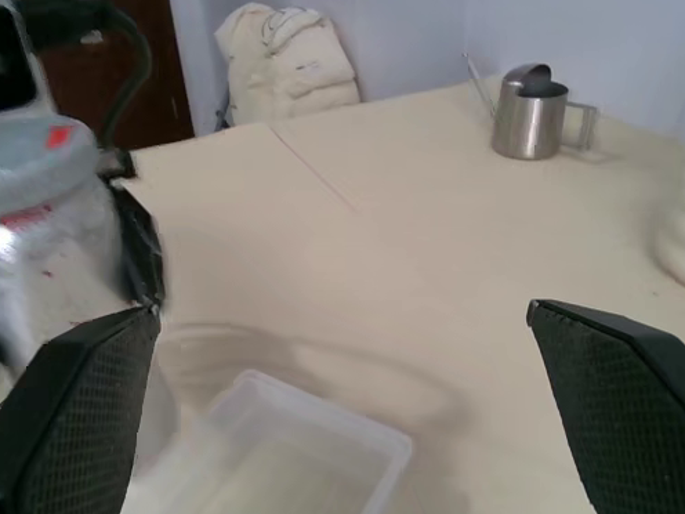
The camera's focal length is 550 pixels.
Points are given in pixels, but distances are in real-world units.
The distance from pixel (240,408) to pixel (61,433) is 27.5 cm.
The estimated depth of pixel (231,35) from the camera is 135.3 cm.
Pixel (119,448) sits 7.8 cm from the camera.
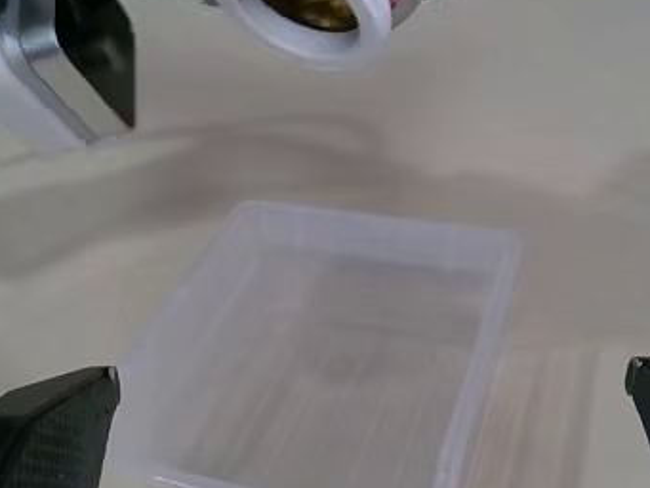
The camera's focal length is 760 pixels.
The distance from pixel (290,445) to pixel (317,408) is 1.8 cm.
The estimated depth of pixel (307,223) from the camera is 31.7 cm.
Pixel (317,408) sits 25.9 cm from the camera.
